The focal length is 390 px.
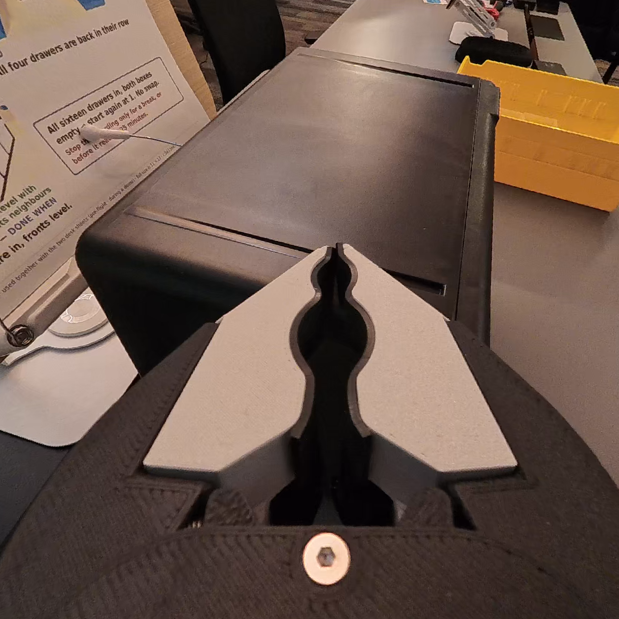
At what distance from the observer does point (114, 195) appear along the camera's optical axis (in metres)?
0.276

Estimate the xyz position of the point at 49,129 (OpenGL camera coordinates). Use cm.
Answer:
(-15.2, 10.8, -24.0)

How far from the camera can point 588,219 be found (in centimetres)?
52.0

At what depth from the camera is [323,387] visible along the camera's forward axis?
176 millimetres

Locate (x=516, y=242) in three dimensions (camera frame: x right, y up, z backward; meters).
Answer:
(0.272, 0.090, -0.486)

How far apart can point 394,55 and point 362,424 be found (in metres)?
1.138

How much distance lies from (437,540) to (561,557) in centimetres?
1.8

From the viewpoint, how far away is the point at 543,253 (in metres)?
0.474

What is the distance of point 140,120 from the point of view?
0.293 metres

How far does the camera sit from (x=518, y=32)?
1.157 meters

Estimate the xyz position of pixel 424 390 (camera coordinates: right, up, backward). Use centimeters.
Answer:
(2.3, -1.6, -7.8)

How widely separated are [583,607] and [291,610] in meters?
0.034

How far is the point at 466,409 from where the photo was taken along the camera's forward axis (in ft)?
0.240

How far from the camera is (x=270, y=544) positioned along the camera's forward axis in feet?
0.178

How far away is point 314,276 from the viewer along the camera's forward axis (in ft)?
0.374
